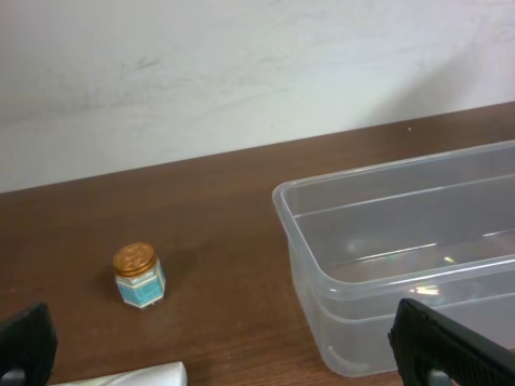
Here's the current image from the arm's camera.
Query: For grasp planning: is the width of the jar less than 20 millimetres?
a. No
b. Yes
Result: a
Query: If the jar stays put, which way does the container at (437, 228) go to reach it, right or left?
a. left
b. right
Result: a
